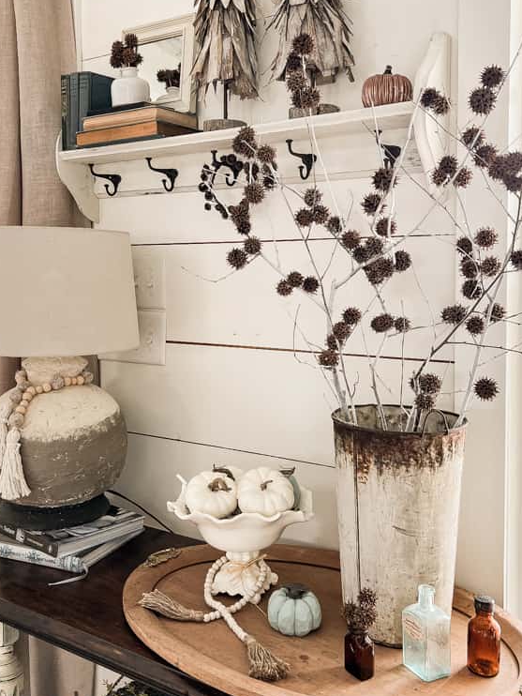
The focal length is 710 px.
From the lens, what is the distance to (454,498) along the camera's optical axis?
106cm

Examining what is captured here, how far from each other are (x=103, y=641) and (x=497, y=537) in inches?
26.4

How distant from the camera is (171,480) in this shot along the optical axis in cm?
166

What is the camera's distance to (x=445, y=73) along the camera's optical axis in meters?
1.19

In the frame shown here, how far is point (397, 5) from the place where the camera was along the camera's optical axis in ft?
4.13

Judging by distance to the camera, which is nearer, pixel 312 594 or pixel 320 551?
pixel 312 594

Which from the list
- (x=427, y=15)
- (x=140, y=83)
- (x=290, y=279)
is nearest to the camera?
(x=290, y=279)

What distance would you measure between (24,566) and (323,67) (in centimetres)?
111

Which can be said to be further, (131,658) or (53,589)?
(53,589)

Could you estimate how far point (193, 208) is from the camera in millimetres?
1573

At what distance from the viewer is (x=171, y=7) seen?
1.55 metres

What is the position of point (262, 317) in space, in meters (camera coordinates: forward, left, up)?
(1.48, 0.00, 0.06)

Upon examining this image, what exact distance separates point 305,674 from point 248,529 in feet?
0.84

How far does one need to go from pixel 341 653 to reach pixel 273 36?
3.72 ft

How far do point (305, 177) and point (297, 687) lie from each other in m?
0.89

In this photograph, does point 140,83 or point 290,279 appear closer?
point 290,279

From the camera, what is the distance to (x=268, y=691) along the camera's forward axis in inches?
37.6

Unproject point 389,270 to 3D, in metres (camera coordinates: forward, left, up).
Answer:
(0.99, -0.18, 0.11)

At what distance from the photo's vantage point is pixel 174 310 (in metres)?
1.63

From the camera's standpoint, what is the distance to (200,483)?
47.8 inches

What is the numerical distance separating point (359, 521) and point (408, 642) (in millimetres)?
172

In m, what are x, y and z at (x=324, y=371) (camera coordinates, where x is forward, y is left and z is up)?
(1.40, -0.13, -0.05)

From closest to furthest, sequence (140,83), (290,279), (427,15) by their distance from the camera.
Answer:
(290,279) → (427,15) → (140,83)
